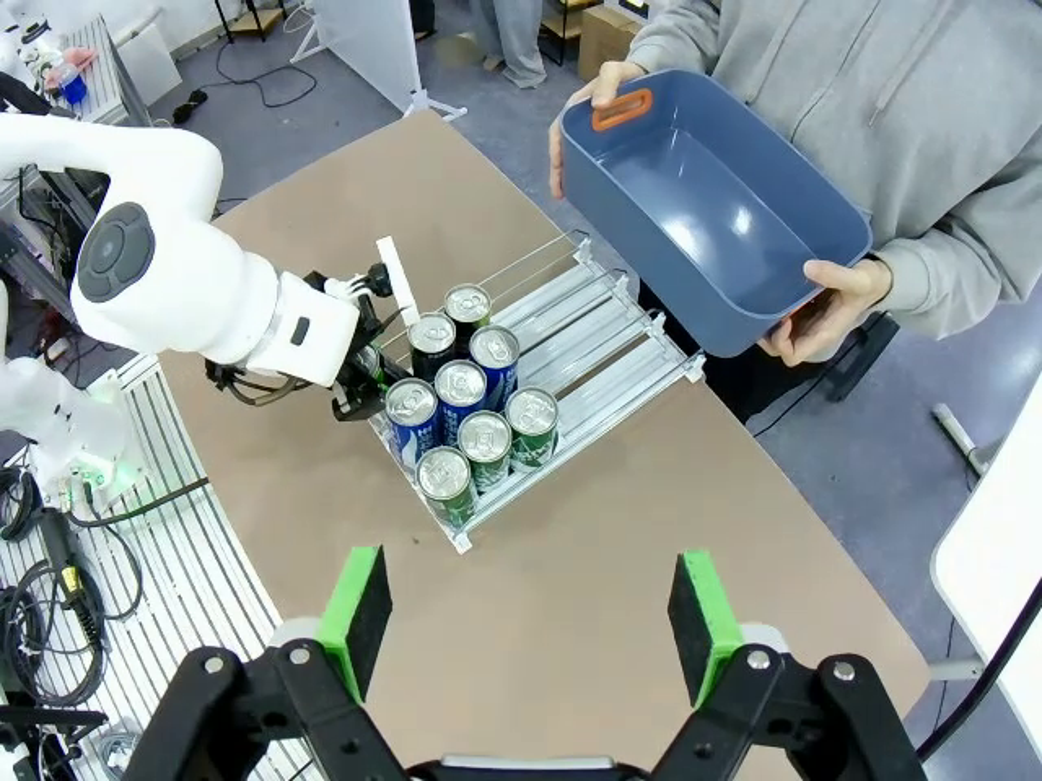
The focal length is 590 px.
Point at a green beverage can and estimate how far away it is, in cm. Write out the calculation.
Position in the image: (443, 472)
Edges: (427, 498), (469, 477)
Span in pixels = √((469 - 427)² + (498 - 477)²) = 47 px
Physical span ≈ 4.4 cm
Depth = focal length · physical span / span in pixels = 590 · 4.4 / 47 = 55.2 cm
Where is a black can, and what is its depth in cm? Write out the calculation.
Position in the image: (432, 337)
Edges: (411, 348), (453, 348)
Span in pixels = 453 - 411 = 42 px
Physical span ≈ 4.4 cm
Depth = focal length · physical span / span in pixels = 590 · 4.4 / 42 = 61.8 cm
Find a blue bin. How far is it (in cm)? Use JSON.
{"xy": [707, 202], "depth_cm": 58.2}
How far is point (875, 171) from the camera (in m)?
0.480
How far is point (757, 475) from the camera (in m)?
0.687
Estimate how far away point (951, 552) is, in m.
0.647
